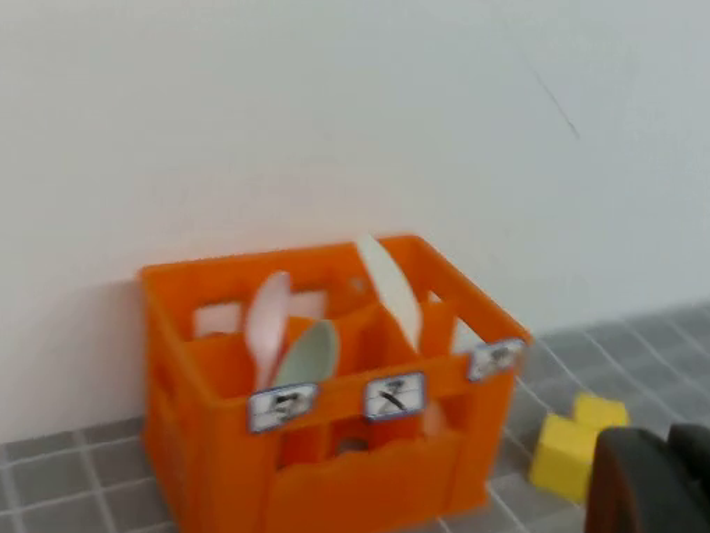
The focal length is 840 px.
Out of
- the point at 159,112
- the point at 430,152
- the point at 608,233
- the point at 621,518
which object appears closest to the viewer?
the point at 621,518

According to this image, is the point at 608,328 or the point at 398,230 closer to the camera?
the point at 398,230

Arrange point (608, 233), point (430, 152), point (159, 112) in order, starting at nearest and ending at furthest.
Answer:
point (159, 112)
point (430, 152)
point (608, 233)

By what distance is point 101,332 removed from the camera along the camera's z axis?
20.17 inches

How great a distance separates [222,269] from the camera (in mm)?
512

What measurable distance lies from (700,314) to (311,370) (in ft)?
1.695

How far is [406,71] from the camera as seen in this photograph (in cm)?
53.2

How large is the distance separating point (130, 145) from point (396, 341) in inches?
7.66

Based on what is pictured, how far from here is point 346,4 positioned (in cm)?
48.2

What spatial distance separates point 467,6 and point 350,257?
0.173m

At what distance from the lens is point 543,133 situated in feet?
2.016

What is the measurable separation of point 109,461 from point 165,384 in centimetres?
7.7

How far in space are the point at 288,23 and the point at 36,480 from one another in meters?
0.303

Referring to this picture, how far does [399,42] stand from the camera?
20.43 inches

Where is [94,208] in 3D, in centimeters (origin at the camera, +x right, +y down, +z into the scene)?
(-14.6, -3.3, 47.0)

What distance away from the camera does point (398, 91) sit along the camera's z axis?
21.10 inches

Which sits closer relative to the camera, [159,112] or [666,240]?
[159,112]

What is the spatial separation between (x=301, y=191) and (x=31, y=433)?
0.749 feet

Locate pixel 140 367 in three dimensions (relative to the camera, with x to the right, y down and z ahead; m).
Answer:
(-0.138, 0.065, 0.538)

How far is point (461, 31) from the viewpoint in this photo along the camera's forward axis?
1.764ft

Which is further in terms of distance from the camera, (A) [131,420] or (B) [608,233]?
(B) [608,233]

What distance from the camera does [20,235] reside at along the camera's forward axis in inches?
18.05

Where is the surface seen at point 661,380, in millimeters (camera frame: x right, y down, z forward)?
(259, 96, 725)
